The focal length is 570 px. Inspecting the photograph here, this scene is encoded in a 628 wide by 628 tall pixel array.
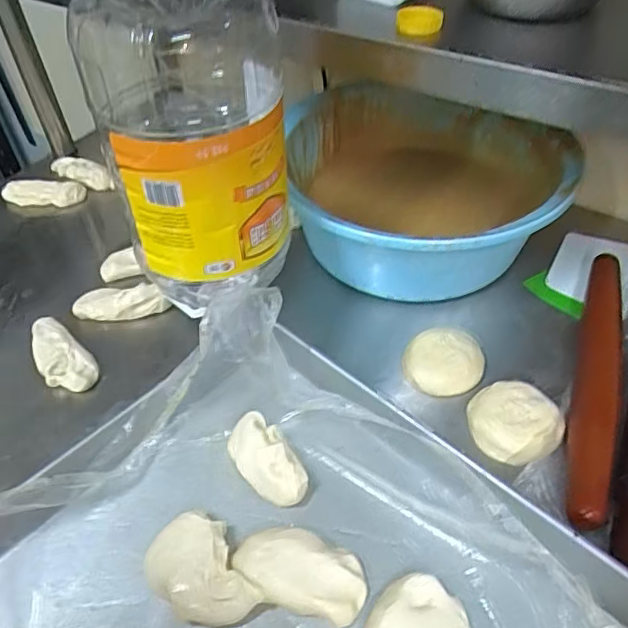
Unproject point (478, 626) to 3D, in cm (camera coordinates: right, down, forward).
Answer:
(12.8, 24.3, 44.0)

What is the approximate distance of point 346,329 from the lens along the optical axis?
0.778 metres

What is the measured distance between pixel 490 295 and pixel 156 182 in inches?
18.26

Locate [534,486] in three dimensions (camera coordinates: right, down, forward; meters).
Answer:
(0.190, 0.148, 0.486)

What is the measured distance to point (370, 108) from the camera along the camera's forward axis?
2.568 ft

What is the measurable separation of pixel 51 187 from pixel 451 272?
2.046 ft

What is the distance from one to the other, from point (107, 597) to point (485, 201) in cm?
63.2

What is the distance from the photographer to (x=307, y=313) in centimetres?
78.9

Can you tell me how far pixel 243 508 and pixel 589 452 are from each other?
0.319m

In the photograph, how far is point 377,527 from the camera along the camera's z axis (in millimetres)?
492

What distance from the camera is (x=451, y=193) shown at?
2.600 ft

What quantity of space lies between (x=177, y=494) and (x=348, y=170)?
49.8 centimetres

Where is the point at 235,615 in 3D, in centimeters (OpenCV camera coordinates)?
(-6.0, 23.0, 43.1)

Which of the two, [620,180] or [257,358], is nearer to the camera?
[257,358]

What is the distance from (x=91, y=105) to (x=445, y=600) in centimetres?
48.1

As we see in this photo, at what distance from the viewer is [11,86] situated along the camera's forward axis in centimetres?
168.4

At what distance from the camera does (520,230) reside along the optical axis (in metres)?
0.568

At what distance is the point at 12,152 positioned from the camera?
1.934 meters

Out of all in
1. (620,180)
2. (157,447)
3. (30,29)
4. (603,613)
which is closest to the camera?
(603,613)

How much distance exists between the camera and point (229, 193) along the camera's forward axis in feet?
1.503

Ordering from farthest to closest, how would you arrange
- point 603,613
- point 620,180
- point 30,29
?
point 30,29 → point 620,180 → point 603,613

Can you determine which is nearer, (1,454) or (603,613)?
(603,613)

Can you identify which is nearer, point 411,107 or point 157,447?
point 157,447
